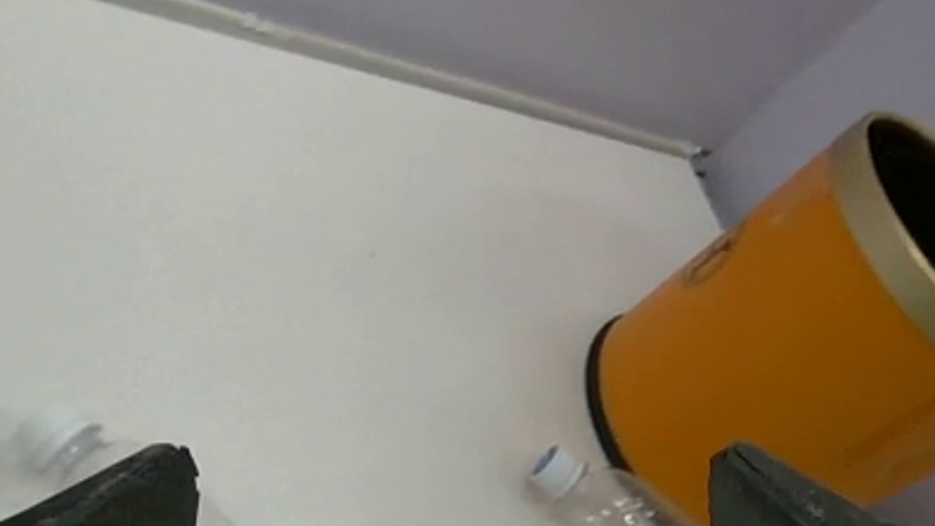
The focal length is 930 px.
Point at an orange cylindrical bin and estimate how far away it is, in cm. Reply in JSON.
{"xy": [879, 325], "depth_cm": 53.3}
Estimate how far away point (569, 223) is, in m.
0.810
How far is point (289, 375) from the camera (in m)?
0.553
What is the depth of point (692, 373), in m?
0.630
